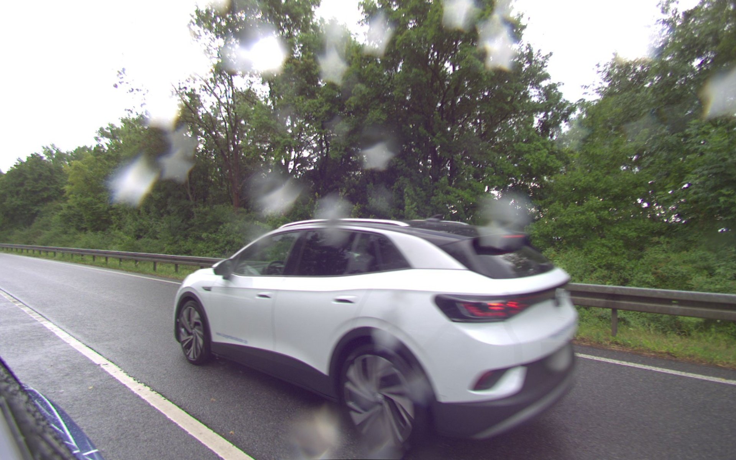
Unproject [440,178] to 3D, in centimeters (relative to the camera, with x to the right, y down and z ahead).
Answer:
(241, -150, 1180)

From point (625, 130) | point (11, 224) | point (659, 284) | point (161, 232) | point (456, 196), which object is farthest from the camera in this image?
point (11, 224)

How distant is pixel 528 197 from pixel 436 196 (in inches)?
108

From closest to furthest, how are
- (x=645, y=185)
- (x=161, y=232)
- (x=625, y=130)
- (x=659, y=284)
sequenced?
(x=659, y=284) < (x=645, y=185) < (x=625, y=130) < (x=161, y=232)

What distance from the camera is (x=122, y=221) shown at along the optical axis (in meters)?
30.6

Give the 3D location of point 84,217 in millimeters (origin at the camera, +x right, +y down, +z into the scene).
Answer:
(-22412, -867, 30799)

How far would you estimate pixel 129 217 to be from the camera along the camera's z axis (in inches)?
1022

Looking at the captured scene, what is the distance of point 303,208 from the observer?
15256 millimetres

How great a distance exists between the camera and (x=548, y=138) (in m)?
11.2

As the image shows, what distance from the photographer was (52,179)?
45138mm

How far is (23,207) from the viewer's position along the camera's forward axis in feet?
142

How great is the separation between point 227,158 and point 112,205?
14838 millimetres

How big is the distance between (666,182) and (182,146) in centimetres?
2337

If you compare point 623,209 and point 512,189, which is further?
point 512,189

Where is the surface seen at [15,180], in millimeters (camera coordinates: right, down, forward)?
(-41007, -5501, 45232)

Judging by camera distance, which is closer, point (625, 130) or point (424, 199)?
point (424, 199)

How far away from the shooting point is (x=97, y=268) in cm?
1875

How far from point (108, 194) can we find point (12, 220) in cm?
3256

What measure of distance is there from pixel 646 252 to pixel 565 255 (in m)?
0.34

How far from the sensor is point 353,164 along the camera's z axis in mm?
15560

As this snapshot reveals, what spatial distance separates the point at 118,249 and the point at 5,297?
13.1 meters

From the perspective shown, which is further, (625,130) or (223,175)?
(223,175)

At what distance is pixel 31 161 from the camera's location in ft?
148
